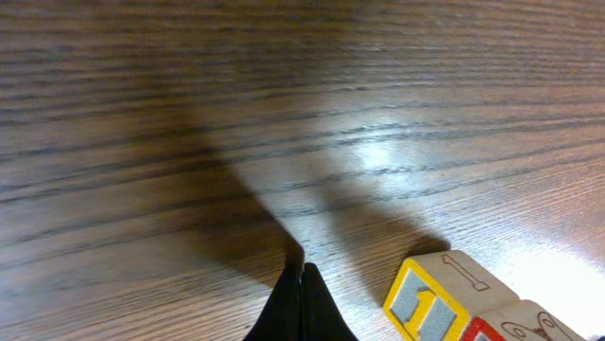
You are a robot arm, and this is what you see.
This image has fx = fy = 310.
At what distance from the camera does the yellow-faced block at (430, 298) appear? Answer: 10.7 cm
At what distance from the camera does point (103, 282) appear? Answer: 7.1 cm
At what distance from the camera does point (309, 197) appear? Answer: 8.7 cm
